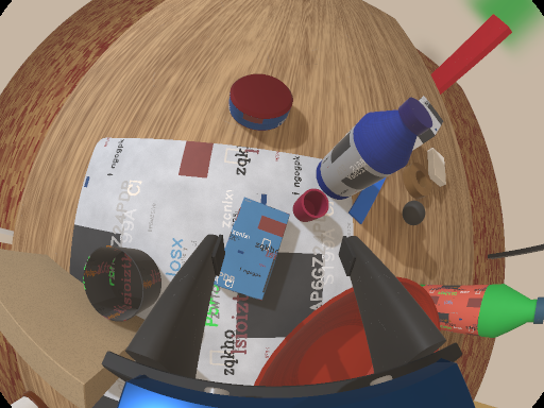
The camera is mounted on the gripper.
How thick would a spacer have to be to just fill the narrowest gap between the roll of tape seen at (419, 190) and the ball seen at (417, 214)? 24 mm.
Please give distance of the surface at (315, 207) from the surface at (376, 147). 113 mm.
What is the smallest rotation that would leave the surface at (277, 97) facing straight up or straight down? 0 degrees.
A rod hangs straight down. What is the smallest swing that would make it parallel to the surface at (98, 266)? 0 degrees.
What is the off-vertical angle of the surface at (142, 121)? 90 degrees.
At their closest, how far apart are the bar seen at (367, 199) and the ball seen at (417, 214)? 49 mm.
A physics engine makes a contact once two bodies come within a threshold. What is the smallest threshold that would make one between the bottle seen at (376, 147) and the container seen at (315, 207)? 21 mm.
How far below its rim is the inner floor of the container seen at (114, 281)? 51 mm.
